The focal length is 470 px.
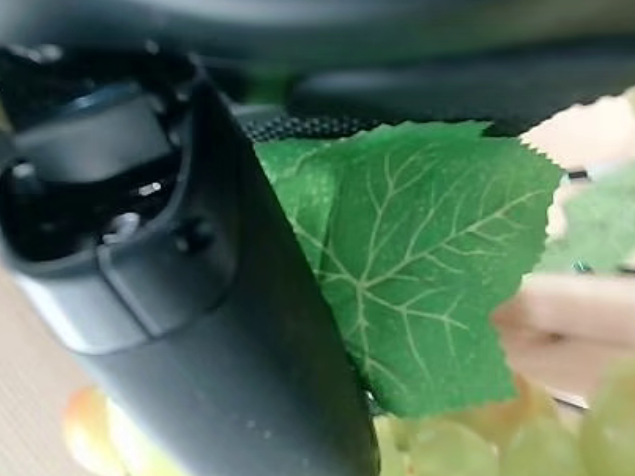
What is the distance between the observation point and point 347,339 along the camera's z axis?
8.1 cm

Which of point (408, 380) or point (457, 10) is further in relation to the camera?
point (408, 380)

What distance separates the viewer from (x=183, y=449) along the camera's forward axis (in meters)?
0.058

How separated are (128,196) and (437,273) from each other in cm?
5.2

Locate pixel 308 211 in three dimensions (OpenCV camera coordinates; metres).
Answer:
(-0.002, -0.004, 0.079)

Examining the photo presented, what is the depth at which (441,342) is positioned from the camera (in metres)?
0.083

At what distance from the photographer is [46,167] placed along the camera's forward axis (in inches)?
2.00

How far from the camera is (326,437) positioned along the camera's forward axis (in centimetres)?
6.5

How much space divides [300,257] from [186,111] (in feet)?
0.075

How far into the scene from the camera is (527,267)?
0.279ft

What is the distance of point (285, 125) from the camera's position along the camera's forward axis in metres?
0.069

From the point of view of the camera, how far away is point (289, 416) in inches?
2.34

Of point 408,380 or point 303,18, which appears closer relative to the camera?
point 303,18

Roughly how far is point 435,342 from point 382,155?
3.4cm

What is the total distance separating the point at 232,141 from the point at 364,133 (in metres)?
0.026

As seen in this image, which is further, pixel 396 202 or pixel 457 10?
pixel 396 202

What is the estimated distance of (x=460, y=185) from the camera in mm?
80

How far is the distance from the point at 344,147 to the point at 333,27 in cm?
3.0

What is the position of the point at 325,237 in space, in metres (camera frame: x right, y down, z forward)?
(0.001, 0.000, 0.079)

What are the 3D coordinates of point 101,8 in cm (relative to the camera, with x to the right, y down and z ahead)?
(-2.0, -2.1, 4.6)
